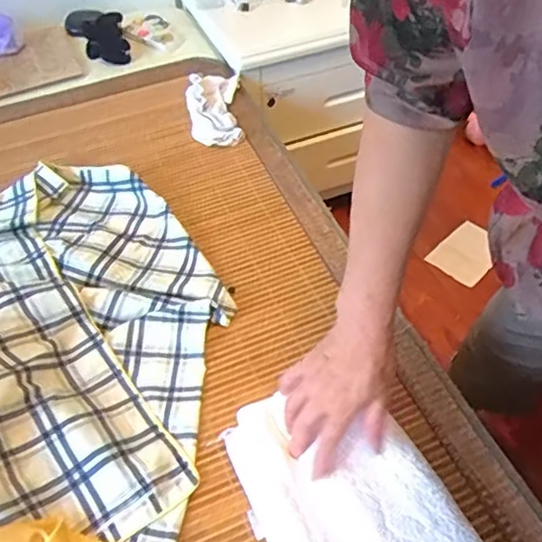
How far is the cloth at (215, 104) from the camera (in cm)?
101.4
